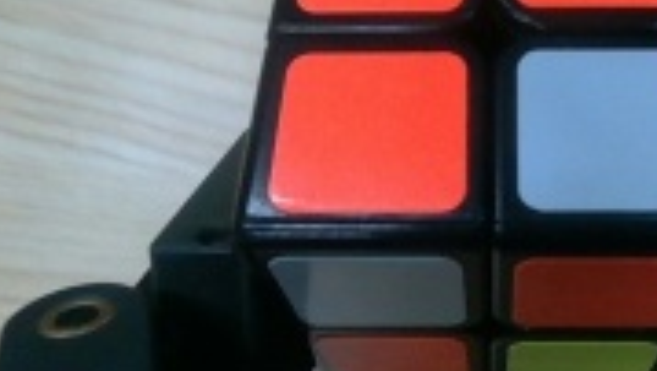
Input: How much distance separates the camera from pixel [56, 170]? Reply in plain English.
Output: In this image, the depth of pixel [56, 170] is roughly 16.6 cm.
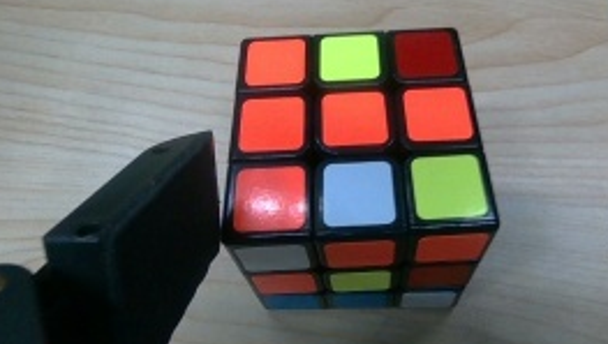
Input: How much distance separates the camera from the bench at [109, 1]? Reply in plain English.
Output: In this image, the depth of the bench at [109, 1] is roughly 22.7 cm.
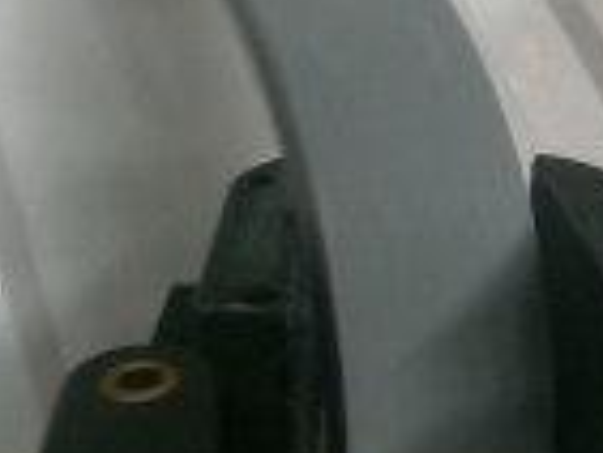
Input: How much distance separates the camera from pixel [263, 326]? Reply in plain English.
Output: In this image, the depth of pixel [263, 326] is roughly 7.5 cm.
